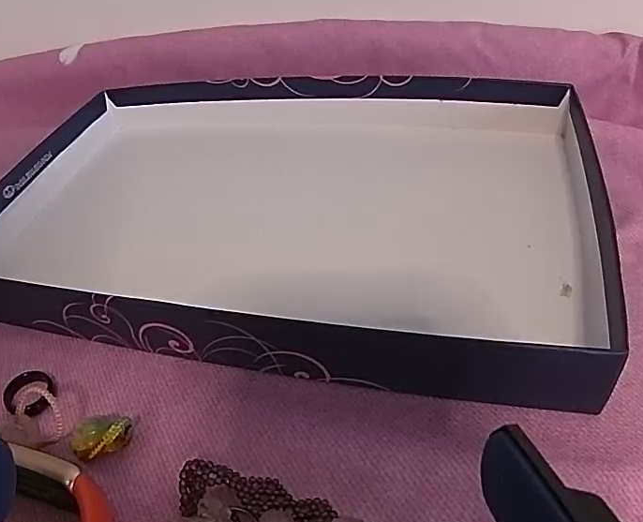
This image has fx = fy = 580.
| measured depth of the surface at (x=429, y=468) | 165 millimetres |
| larger camera distance the surface at (x=533, y=490) or the surface at (x=324, y=439) | the surface at (x=324, y=439) |
| the surface at (x=29, y=161)/the surface at (x=460, y=245) farther from lens | the surface at (x=29, y=161) |
